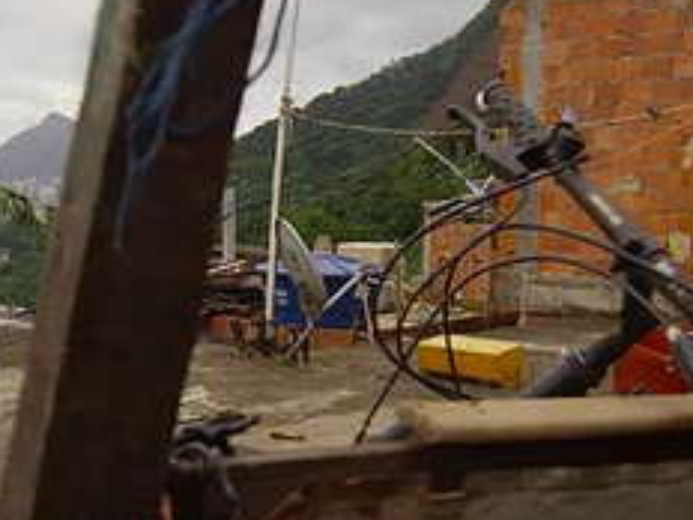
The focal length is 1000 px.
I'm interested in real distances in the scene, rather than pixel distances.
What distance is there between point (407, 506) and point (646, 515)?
1.27 ft

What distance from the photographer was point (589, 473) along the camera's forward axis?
1.30 metres

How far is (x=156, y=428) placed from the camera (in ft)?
3.39

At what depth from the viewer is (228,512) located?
1150 mm

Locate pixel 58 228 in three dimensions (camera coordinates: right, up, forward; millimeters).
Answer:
(-287, 30, 1008)

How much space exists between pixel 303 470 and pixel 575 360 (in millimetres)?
754

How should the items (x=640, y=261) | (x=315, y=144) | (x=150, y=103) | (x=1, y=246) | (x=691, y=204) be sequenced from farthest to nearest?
(x=1, y=246) > (x=315, y=144) > (x=691, y=204) > (x=640, y=261) > (x=150, y=103)

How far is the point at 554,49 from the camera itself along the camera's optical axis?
8731mm

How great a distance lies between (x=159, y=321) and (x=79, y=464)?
16cm

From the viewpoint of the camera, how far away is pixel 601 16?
27.8 ft

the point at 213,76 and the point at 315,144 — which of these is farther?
the point at 315,144

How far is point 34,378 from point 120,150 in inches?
9.6

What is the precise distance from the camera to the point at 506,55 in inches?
357

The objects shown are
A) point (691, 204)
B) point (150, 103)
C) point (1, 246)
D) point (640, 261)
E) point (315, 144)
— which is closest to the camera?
point (150, 103)

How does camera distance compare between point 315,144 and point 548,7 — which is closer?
point 548,7

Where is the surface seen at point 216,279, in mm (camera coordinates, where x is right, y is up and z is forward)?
(-1159, -185, 8971)

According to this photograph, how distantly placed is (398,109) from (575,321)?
2279 cm

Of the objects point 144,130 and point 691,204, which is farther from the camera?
point 691,204

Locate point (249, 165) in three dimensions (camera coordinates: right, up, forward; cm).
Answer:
(-140, 135, 1468)

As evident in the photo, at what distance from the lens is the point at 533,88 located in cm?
886

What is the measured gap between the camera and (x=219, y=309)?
8794 millimetres

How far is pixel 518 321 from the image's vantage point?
359 inches

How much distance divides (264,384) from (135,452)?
6208 mm
